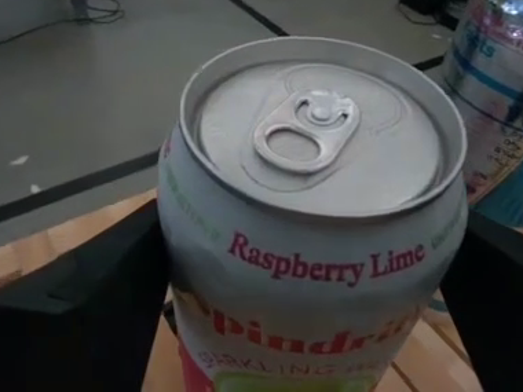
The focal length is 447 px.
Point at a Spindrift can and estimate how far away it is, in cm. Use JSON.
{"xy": [310, 213], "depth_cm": 7.0}
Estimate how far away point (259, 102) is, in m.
0.091
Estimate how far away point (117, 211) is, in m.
0.214
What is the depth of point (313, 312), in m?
0.077
